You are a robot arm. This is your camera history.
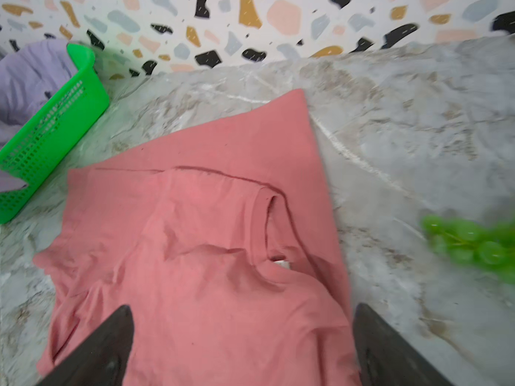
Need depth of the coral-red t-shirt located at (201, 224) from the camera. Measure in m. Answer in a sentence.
The coral-red t-shirt located at (201, 224) sits about 0.341 m away.
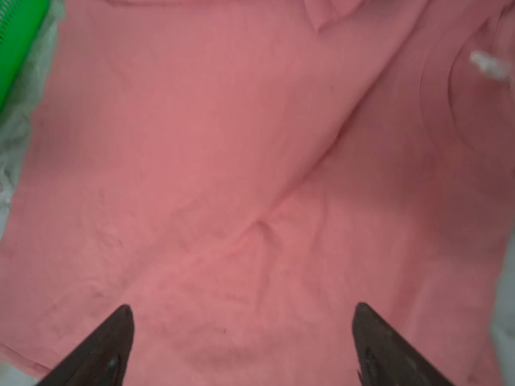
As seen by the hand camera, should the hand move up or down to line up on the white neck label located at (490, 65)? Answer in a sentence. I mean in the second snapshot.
I'd say up.
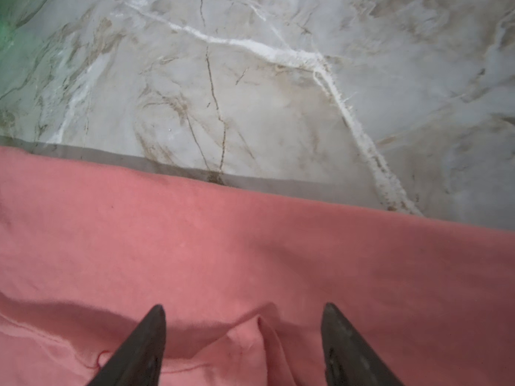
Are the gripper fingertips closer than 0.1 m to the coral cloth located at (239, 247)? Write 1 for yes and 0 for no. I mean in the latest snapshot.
1
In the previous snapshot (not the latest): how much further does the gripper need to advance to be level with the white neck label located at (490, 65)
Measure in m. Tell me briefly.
0.145 m.
